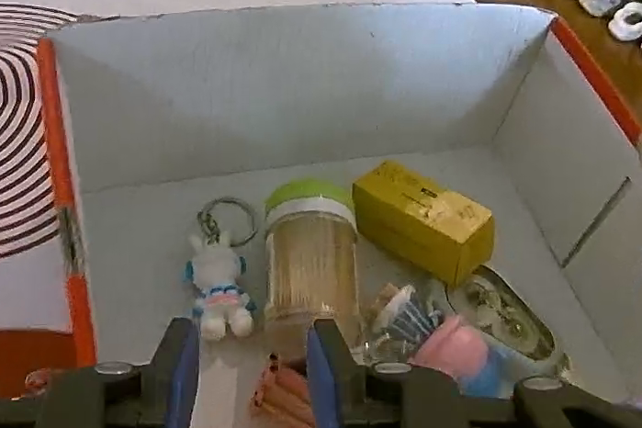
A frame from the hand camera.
If the white rabbit figurine stays put, which way does the yellow carton at [425, 224] go to reach it, right or left?
Answer:
left
Which way, left or right, should the cardboard box at [165, 112] be dragged across the image to reach the yellow carton at [425, 224]?
Answer:
right
If the green lid were picked up and set down at the cardboard box at [165, 112], which way would it have moved across the image: left or right?
Answer:
left
relative to the yellow carton at [425, 224], is the white rabbit figurine down or up in the photo
Answer:
down
Image question: is the green lid up or down from the white rabbit figurine?
Answer:
up
